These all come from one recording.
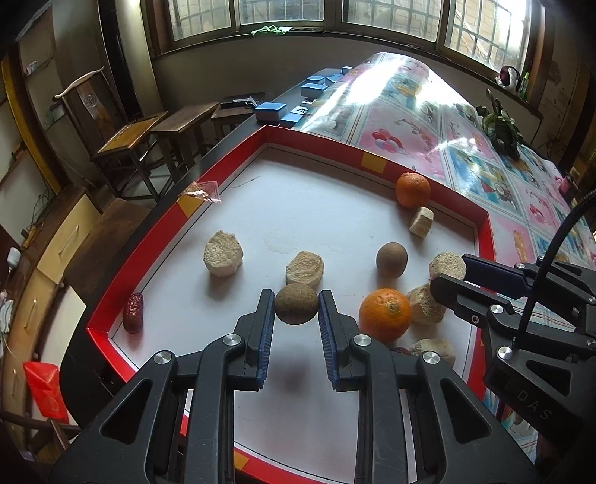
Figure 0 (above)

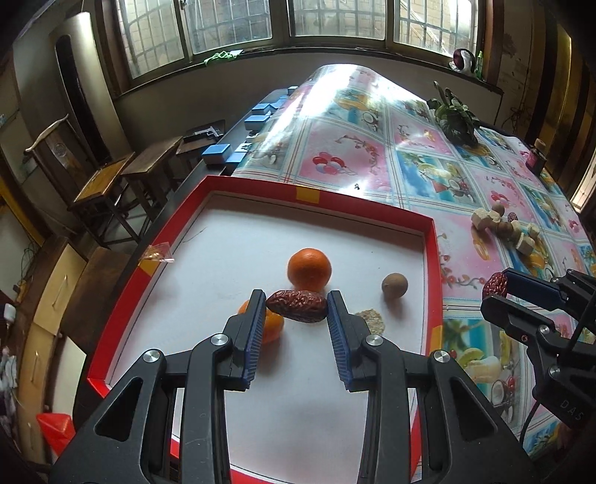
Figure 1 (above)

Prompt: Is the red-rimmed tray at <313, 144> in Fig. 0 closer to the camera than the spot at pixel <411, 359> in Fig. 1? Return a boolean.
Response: false

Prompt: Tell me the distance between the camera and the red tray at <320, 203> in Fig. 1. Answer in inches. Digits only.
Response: 9.4

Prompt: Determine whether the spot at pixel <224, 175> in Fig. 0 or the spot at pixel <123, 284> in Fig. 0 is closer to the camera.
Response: spot at pixel <123, 284> in Fig. 0

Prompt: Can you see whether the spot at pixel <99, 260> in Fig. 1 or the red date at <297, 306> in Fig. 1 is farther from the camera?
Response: spot at pixel <99, 260> in Fig. 1

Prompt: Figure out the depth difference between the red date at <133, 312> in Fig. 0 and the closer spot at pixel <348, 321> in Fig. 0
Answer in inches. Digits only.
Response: 1.3

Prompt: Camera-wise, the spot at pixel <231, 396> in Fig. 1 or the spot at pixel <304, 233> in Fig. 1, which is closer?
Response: spot at pixel <231, 396> in Fig. 1

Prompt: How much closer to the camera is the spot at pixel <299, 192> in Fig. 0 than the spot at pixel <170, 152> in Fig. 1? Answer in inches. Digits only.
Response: 33.3

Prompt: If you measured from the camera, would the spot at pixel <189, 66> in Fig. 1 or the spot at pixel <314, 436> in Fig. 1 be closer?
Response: spot at pixel <314, 436> in Fig. 1

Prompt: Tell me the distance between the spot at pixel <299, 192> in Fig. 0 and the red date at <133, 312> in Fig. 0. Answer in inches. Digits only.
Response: 6.7

